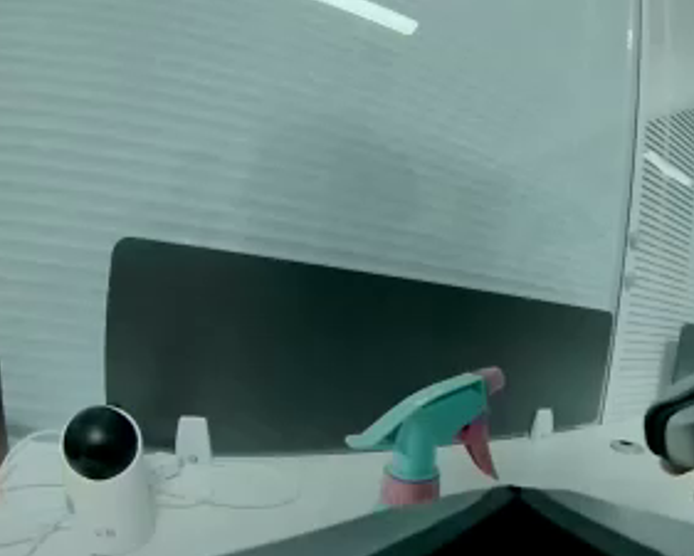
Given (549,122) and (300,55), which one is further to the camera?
(549,122)

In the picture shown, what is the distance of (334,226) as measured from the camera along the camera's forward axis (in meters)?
0.535

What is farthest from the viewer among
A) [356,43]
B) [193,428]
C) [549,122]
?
[549,122]

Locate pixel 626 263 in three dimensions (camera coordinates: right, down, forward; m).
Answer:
(0.575, -0.042, 0.635)

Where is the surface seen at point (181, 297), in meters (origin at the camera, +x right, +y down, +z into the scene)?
(-0.190, 0.020, 0.453)

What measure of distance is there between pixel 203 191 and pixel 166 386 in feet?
0.768

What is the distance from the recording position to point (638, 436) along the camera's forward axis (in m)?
0.531

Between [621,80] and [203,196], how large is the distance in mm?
845

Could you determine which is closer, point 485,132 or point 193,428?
point 193,428

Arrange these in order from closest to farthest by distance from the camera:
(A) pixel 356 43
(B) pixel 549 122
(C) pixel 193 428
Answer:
(C) pixel 193 428
(A) pixel 356 43
(B) pixel 549 122

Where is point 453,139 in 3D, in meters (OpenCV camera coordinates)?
(0.154, -0.222, 0.563)

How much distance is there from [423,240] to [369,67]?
0.270 m

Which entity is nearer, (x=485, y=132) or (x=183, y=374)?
(x=183, y=374)

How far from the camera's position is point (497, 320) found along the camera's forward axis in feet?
1.766

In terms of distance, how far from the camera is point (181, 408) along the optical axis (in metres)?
0.457

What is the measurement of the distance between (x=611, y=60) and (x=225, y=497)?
1026 millimetres

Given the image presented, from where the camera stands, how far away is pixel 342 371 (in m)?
0.496

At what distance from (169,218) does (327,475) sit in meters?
0.365

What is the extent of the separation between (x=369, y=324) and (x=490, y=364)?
0.205 meters

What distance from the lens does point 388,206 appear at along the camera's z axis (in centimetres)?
54.9

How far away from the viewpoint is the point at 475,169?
0.571m

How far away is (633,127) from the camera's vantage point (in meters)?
0.640

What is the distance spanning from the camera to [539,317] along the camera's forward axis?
556mm
